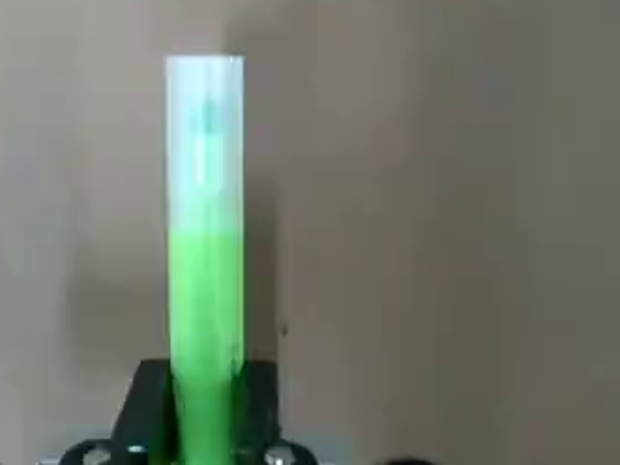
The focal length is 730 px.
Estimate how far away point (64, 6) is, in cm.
19.3
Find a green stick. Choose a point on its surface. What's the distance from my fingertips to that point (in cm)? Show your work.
Where the fingertips would meet: pixel (210, 400), depth ≈ 15.6 cm
Green stick: pixel (201, 83), depth ≈ 14.9 cm
Forward = object depth - fingertip depth = 14.9 - 15.6 = -0.7 cm
Right of the fingertips ≈ -0.1 cm
Down from the fingertips ≈ -6.7 cm
Straight-line distance = √(forward² + right² + down²) = √((-0.7)² + (-0.1)² + (-6.7)²) = 6.7 cm
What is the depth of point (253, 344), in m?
0.191
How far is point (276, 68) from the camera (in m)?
0.190
